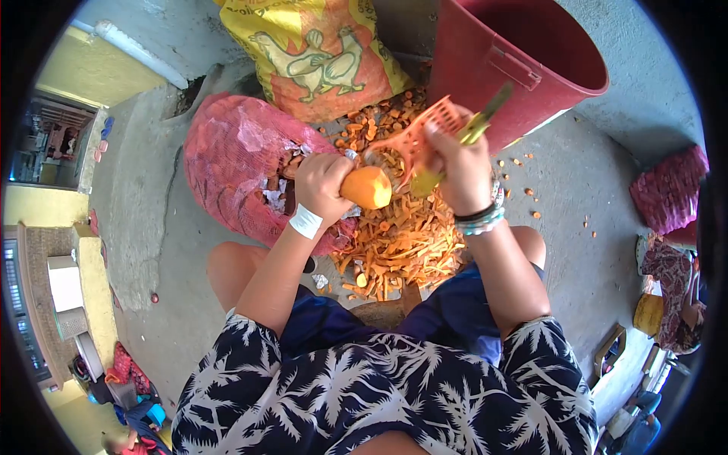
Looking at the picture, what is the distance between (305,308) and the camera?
0.406 m

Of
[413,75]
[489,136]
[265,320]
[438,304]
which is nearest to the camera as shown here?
[265,320]

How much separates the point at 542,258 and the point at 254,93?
4.195 feet

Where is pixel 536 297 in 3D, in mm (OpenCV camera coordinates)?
(222, 84, 224)

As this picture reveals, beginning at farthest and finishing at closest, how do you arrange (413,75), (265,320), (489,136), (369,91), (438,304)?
1. (413,75)
2. (369,91)
3. (489,136)
4. (438,304)
5. (265,320)

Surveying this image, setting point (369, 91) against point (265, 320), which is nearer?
point (265, 320)

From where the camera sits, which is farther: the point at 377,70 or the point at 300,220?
the point at 377,70

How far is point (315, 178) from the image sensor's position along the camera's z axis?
0.254 m

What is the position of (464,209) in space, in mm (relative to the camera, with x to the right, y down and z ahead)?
(108, -23, 227)

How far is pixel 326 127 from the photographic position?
0.806 meters

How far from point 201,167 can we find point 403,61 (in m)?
0.884

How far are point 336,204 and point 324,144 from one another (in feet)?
1.839

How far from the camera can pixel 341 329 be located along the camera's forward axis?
400 mm

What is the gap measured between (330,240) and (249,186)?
33.7 centimetres

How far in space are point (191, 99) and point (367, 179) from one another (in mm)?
1567

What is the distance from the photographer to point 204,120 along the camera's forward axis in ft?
1.926

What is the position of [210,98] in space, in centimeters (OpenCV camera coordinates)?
(-58.2, -51.3, 65.4)

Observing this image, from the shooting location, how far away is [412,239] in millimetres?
644

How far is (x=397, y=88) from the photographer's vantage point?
0.715 metres

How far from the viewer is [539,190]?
70.2 centimetres

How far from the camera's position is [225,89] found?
864 millimetres

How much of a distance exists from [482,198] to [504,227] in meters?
0.044
